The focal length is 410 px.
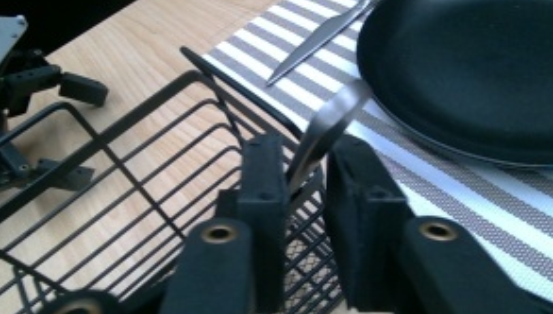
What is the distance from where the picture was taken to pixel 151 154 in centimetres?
32.4

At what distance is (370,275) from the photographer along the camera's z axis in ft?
0.261

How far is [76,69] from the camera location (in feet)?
1.379

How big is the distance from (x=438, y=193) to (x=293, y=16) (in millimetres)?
226

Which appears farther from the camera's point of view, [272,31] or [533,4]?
[272,31]

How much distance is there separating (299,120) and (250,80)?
0.219 ft

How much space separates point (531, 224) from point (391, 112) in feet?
0.323

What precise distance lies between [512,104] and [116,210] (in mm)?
283

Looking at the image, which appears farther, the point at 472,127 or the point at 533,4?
the point at 533,4

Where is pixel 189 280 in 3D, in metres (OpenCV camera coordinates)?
(-0.013, 0.018, 0.061)

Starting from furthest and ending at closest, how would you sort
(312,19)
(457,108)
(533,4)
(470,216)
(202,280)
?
(312,19) > (533,4) > (457,108) > (470,216) > (202,280)

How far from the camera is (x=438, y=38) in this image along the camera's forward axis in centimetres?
31.5

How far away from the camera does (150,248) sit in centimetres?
27.2

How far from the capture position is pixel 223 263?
2.54 inches

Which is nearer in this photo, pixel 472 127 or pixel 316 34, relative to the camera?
pixel 472 127

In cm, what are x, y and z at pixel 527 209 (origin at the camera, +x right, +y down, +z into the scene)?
(14.1, 2.9, 23.3)

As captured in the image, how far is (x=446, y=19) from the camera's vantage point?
12.75 inches

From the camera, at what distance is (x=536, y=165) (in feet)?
0.718

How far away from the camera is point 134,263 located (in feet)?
0.880

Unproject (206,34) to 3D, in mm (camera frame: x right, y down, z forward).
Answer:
(-70, -122, 404)

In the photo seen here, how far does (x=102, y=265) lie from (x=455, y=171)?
0.773ft

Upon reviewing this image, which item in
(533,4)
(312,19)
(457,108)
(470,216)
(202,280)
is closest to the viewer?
(202,280)

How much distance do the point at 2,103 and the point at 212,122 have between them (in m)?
0.162
